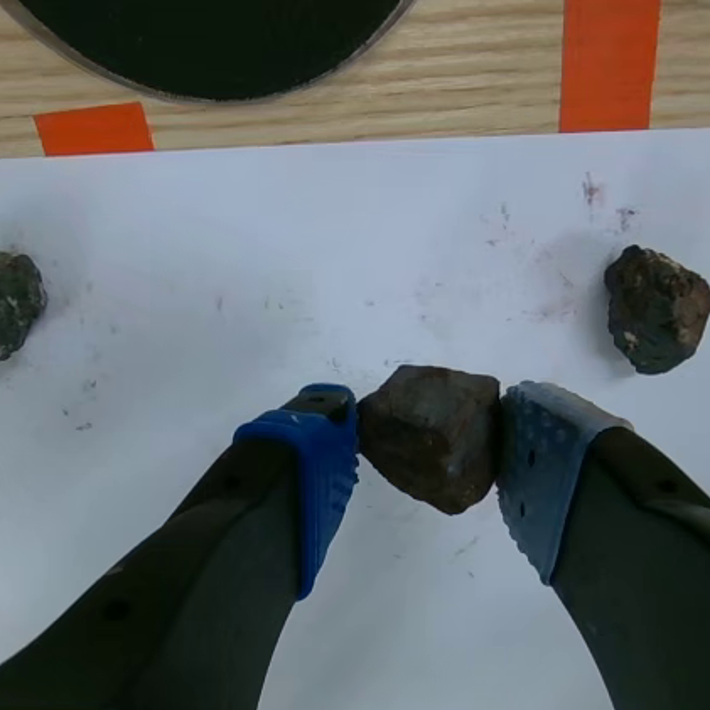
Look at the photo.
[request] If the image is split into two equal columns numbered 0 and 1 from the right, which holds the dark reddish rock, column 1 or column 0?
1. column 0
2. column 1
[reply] 1
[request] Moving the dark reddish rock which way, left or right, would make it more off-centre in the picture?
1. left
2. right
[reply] 2
